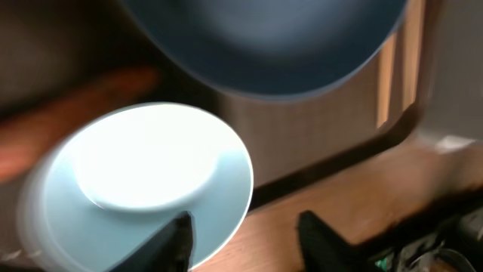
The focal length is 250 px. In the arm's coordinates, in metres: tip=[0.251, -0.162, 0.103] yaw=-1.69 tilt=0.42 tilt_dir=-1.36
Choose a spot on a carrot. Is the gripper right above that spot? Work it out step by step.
Carrot: pixel (32, 131)
Going straight down, the gripper lands at: (188, 139)
Offset right in the image ≈ -0.087 m
Offset up in the image ≈ 0.022 m
Image right, in the arm's axes = (cos(yaw), sin(yaw)) = (cos(-1.69), sin(-1.69)) = (-0.119, -0.993)
Image up, in the arm's axes = (-sin(yaw), cos(yaw)) = (0.993, -0.119)
Move = offset right * image right + offset up * image up = -0.087 * (-0.119, -0.993) + 0.022 * (0.993, -0.119) = (0.032, 0.084) m
Goal = tip + move = (0.251, -0.162) + (0.032, 0.084) = (0.283, -0.078) m
Distance to move = sqrt(0.032^2 + 0.084^2) = 0.090 m
Lined up (within 0.02 m)? 0.090 >= 0.02, so no
